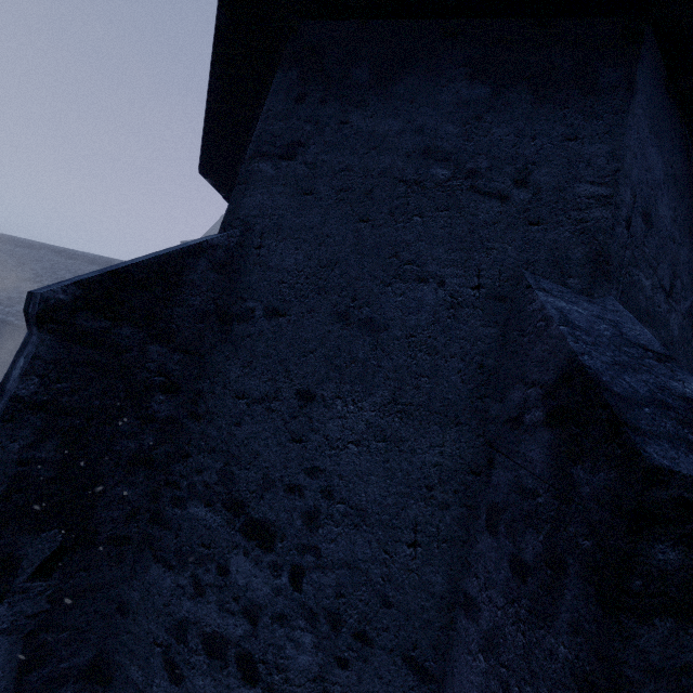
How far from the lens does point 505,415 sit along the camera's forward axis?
6.89ft

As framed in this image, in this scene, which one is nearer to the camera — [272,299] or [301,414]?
[301,414]

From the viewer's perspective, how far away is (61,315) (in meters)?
2.07

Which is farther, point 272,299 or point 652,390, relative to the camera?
point 272,299

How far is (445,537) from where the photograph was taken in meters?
2.20

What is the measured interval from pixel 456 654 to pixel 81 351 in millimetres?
2876

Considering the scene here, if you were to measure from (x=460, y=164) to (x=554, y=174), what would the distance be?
0.68 m

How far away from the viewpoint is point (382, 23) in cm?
315

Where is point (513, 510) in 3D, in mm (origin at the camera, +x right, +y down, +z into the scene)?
(881, 864, 1824)

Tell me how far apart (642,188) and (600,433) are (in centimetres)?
245

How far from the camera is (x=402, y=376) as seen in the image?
97.0 inches

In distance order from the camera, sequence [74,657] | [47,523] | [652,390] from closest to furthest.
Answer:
[652,390], [47,523], [74,657]

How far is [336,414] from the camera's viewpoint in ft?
8.23

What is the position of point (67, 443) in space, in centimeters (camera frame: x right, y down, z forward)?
(-176, 61, 219)

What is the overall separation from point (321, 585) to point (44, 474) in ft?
6.14

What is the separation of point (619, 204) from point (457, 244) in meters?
1.16

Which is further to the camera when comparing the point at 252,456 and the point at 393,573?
the point at 252,456

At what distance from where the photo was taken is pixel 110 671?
2.47 meters

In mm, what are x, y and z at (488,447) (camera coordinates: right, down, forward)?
(916, 651, 2229)

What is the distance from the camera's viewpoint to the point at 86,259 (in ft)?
85.9

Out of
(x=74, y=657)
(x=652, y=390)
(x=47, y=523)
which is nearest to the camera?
(x=652, y=390)

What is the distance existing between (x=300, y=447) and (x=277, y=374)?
579 millimetres

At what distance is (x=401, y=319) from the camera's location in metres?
2.55
